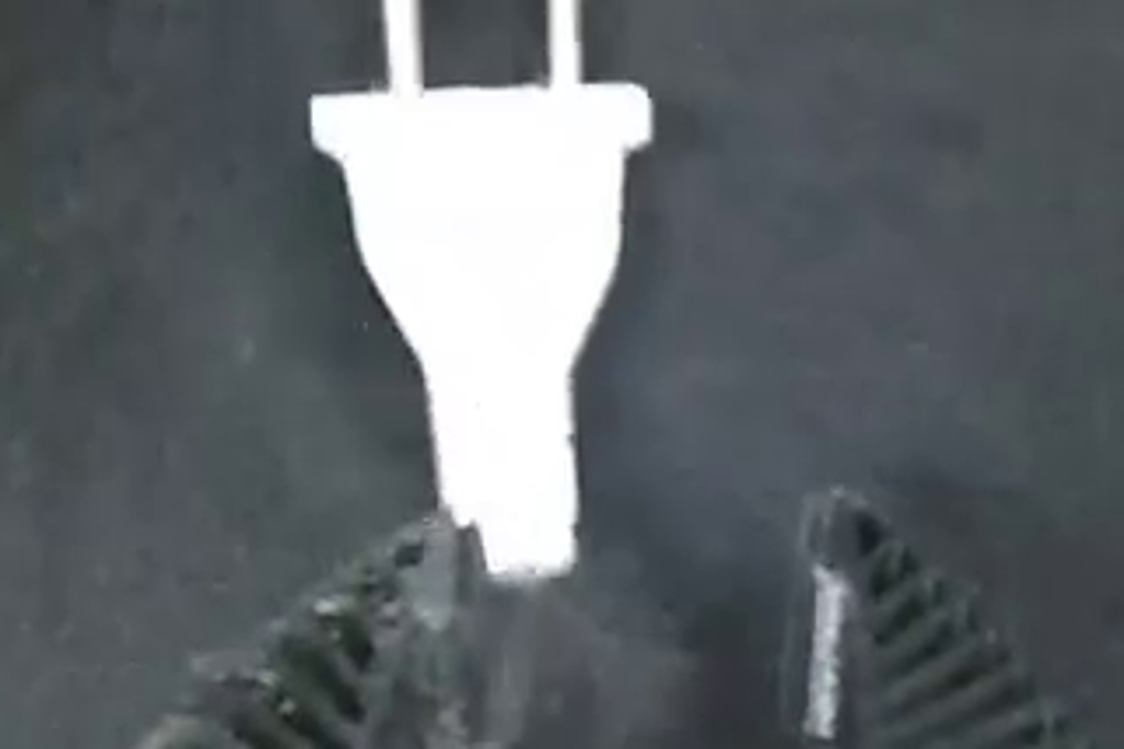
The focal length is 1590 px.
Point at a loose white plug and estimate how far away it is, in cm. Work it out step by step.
Location: (481, 208)
Opposite edges: (364, 269), (625, 176)
Apparent span = √((625 − 364)² + (269 − 176)²) = 277 px
Physical span ≈ 2.0 cm
Distance = focal length × physical span ÷ apparent span = 1590 × 2.0 ÷ 277 = 11.5 cm
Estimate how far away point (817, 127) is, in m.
0.13
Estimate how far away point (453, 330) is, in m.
0.12
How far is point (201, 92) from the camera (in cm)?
12.6
